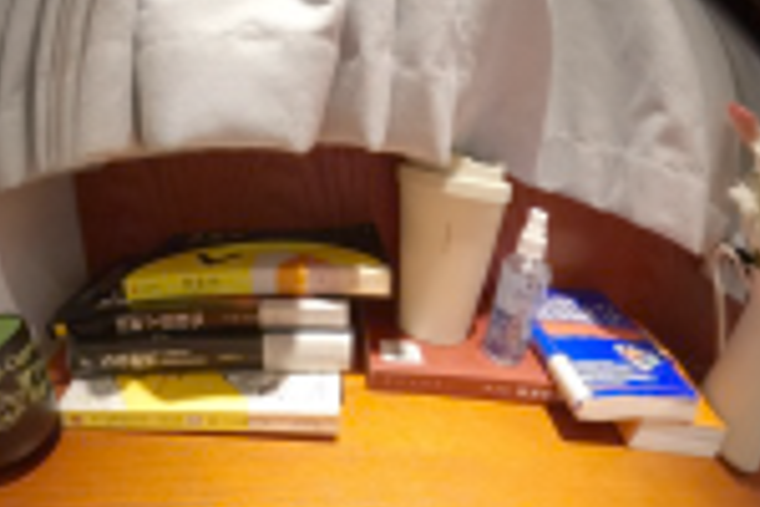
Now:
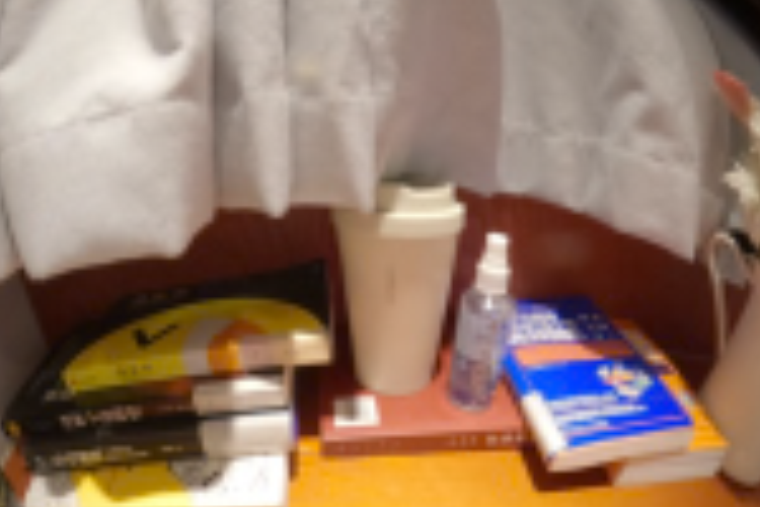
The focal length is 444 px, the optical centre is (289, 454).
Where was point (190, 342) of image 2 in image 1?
[259, 263]
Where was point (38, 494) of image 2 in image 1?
[77, 394]
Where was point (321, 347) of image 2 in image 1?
[382, 281]
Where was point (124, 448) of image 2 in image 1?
[181, 352]
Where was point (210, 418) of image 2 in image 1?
[272, 331]
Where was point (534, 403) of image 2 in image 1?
[560, 362]
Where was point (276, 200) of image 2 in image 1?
[375, 137]
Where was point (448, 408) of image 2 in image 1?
[483, 360]
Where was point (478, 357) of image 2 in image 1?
[515, 313]
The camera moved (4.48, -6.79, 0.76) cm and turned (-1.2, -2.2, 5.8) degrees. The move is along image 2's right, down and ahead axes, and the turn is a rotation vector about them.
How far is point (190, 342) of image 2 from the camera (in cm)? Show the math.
Match in image 1: (259, 263)
Lens distortion: too large to triangulate
Estimated depth: about 30.9 cm
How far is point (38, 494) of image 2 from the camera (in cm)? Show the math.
Match in image 1: (77, 394)
Lens distortion: too large to triangulate
Estimated depth: about 31.7 cm
